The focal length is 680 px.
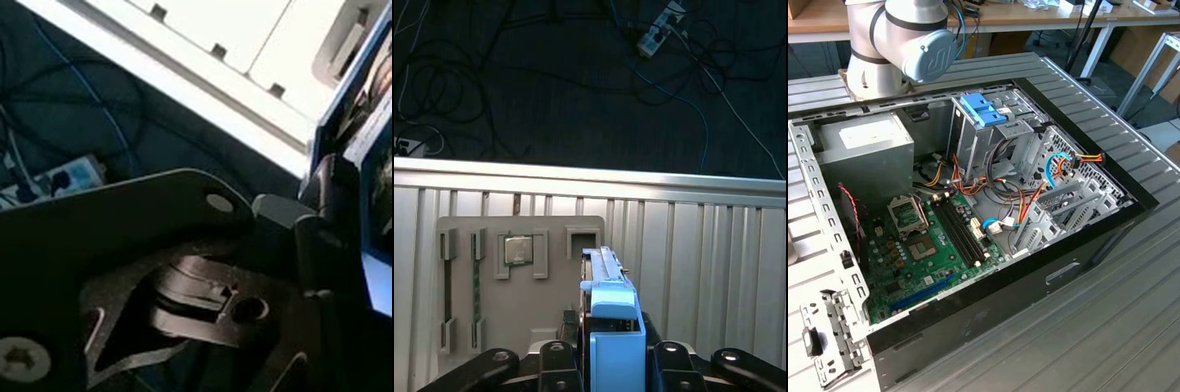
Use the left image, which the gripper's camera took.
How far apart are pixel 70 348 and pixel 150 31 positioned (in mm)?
357

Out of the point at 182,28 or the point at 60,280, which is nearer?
the point at 60,280

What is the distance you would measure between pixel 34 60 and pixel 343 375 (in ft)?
4.388

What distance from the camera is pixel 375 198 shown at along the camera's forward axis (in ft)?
0.464

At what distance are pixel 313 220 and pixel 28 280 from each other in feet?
0.180

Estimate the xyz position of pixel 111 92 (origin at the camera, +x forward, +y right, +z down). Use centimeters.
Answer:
(134.4, -15.0, -18.9)

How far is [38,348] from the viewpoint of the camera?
2.95 inches

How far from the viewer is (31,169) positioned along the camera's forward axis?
144.7 centimetres

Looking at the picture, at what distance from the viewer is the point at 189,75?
1.387ft

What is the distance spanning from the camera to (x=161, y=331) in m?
0.111

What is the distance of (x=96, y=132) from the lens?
138.1cm

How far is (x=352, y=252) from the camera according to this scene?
113 millimetres

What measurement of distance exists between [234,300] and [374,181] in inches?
2.07

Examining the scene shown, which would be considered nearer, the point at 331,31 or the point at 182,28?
the point at 331,31

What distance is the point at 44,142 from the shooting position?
141.7 centimetres

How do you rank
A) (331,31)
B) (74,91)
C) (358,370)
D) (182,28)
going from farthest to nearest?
1. (74,91)
2. (182,28)
3. (331,31)
4. (358,370)

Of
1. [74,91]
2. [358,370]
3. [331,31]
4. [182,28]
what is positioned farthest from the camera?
[74,91]

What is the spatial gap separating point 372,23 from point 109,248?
311mm

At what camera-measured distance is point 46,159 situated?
4.689 ft

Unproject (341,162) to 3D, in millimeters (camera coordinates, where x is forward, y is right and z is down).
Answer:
(152, 33, -8)

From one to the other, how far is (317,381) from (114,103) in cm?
129.1

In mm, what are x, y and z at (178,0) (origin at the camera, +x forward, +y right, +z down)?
(405, -8, -110)

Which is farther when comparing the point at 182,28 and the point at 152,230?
the point at 182,28
